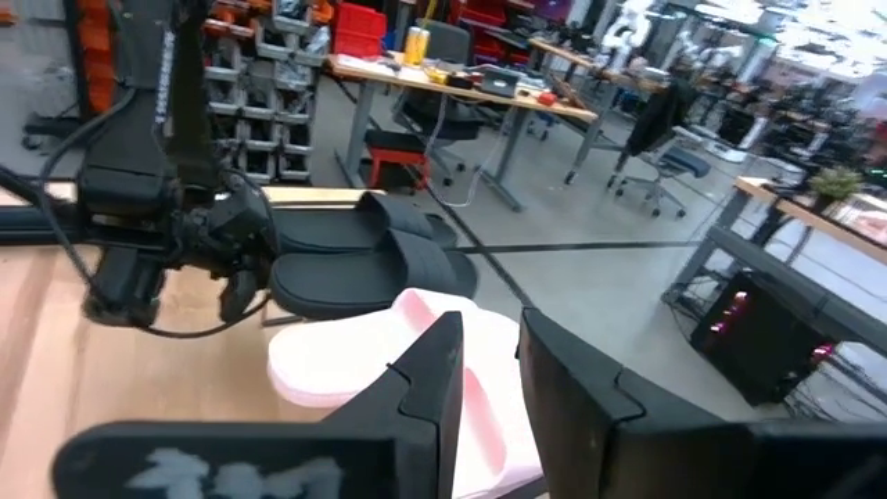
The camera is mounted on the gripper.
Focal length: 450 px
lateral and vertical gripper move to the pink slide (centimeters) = 11.3 to the left, 16.5 down
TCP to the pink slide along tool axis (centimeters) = 23.7
